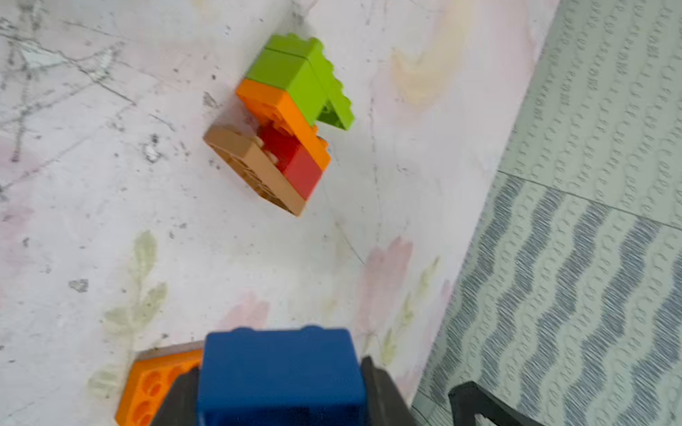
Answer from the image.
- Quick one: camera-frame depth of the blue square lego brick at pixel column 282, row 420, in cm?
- 8.5cm
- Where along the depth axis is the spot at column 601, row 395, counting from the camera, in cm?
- 68.9cm
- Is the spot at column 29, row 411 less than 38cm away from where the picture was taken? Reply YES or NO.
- YES
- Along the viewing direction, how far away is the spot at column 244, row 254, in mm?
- 285mm
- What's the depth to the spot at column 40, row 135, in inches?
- 6.2in
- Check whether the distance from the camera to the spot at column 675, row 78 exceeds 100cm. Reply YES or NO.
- NO
